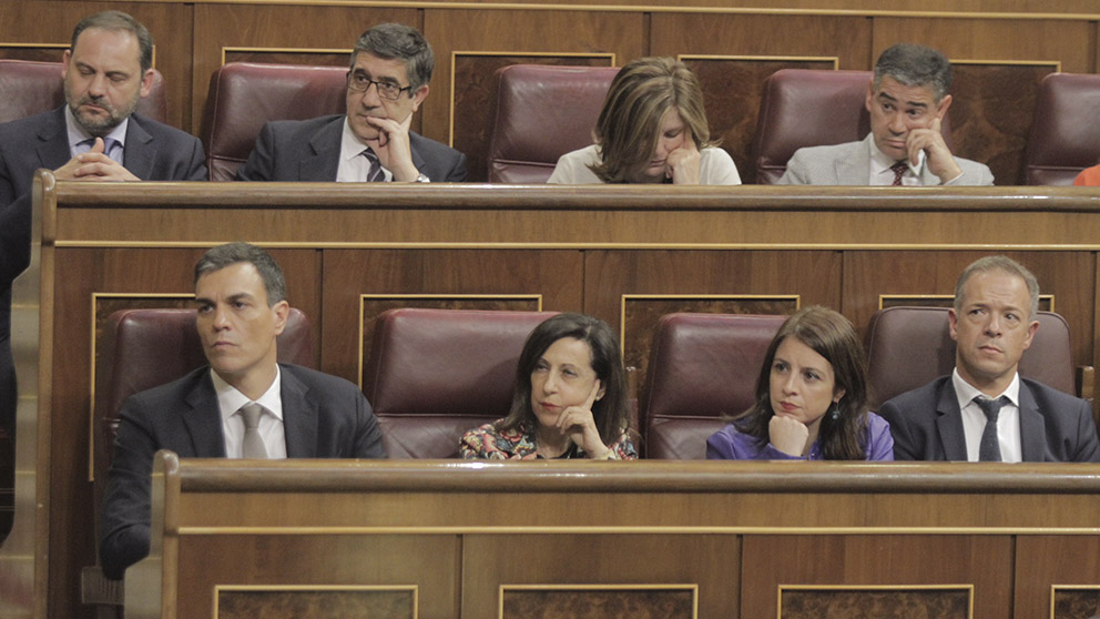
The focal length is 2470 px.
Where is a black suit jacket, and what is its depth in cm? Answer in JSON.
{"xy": [202, 437], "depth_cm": 448.2}
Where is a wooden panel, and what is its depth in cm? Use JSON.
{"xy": [433, 281], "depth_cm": 493.0}
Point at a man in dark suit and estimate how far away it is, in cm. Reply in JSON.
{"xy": [230, 399], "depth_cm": 453.3}
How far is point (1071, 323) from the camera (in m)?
5.051
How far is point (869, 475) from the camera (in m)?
4.015
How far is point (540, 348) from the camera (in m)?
4.645
